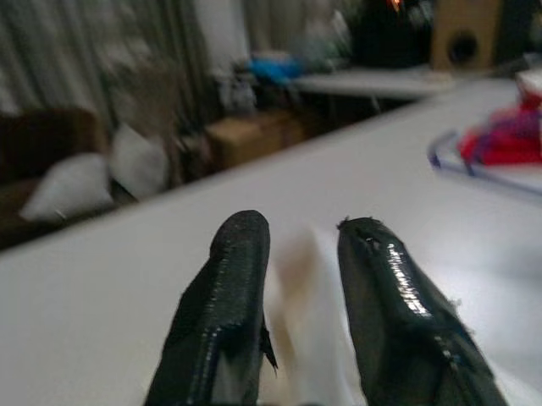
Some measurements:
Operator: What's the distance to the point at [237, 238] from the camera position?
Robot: 7.9 cm
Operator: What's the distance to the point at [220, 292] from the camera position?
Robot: 6.3 cm
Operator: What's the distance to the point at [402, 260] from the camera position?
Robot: 7.0 cm
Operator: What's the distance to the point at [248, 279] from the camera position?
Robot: 6.7 cm
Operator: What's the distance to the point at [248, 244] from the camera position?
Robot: 7.7 cm
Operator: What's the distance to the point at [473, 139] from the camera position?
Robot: 58.8 cm
